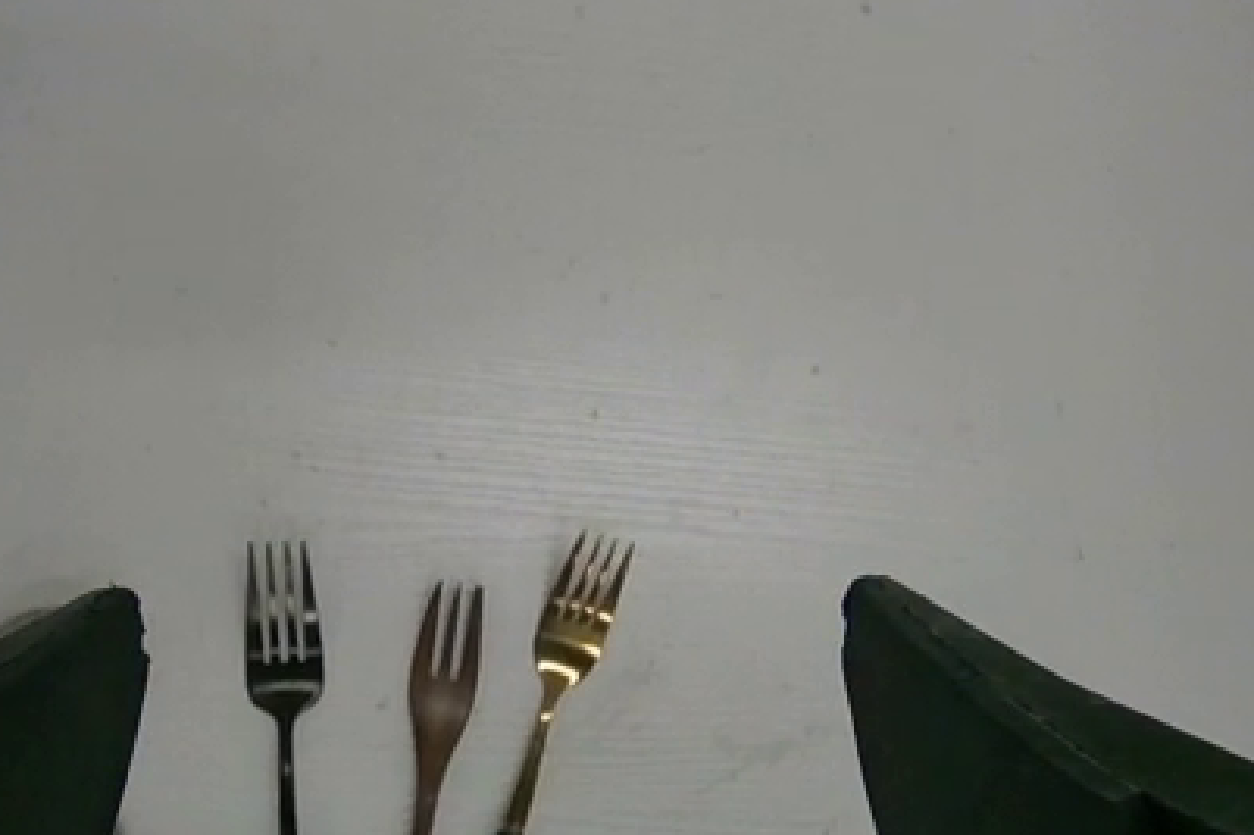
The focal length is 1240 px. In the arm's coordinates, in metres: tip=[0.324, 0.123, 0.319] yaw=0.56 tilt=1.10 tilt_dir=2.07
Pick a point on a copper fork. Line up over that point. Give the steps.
Copper fork: pixel (442, 661)
Spot straight below the gripper: (431, 691)
Offset right in the picture ≈ 0.004 m
Offset up in the picture ≈ 0.010 m
Picture right, in the arm's axes = (cos(yaw), sin(yaw)) = (cos(0.56), sin(0.56)) = (0.847, 0.531)
Picture up, in the arm's axes = (-sin(yaw), cos(yaw)) = (-0.531, 0.847)
Move = offset right × picture right + offset up × picture up = 0.004 × (0.847, 0.531) + 0.010 × (-0.531, 0.847) = (-0.002, 0.011) m
Target = tip + move = (0.324, 0.123) + (-0.002, 0.011) = (0.322, 0.134) m
Length of the move = √((-0.002)² + 0.011²) = 0.011 m
Lined up to begin with (within 0.02 m)? 0.011 < 0.02, so yes
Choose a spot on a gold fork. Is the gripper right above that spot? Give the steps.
Gold fork: pixel (586, 589)
Spot straight below the gripper: (431, 691)
Offset right in the picture ≈ 0.055 m
Offset up in the picture ≈ 0.035 m
Picture right, in the arm's axes = (cos(yaw), sin(yaw)) = (cos(0.56), sin(0.56)) = (0.847, 0.531)
Picture up, in the arm's axes = (-sin(yaw), cos(yaw)) = (-0.531, 0.847)
Move = offset right × picture right + offset up × picture up = 0.055 × (0.847, 0.531) + 0.035 × (-0.531, 0.847) = (0.028, 0.059) m
Target = tip + move = (0.324, 0.123) + (0.028, 0.059) = (0.352, 0.182) m
Length of the move = √(0.028² + 0.059²) = 0.065 m
Lined up (within 0.02 m)? 0.065 ≥ 0.02, so no
